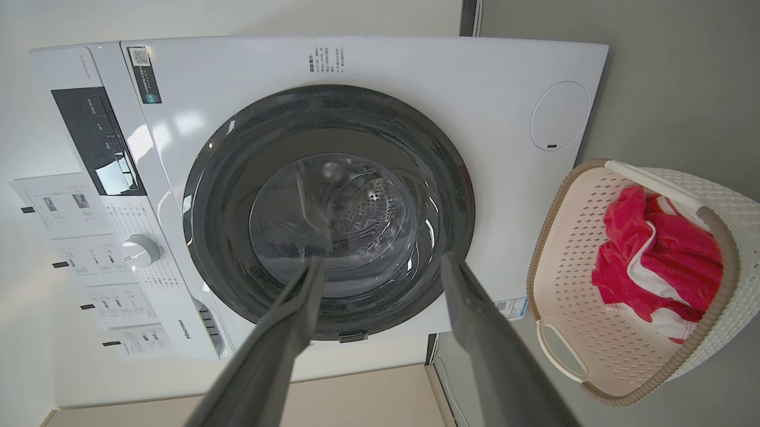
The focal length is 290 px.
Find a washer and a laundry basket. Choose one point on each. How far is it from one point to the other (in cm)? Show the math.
Washer: at (378, 135), depth ≈ 47.3 cm
Laundry basket: at (629, 357), depth ≈ 44.6 cm
Difference in the image plane ≈ 53.2 cm
Depth difference = 47.3 - 44.6 = 2.7 cm
Straight-line distance = √(difference in the image plane² + depth difference²) = √(53.2² + 2.7²) = 53.3 cm
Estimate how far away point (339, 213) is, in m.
0.607
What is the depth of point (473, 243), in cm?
63.7
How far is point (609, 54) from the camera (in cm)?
50.2
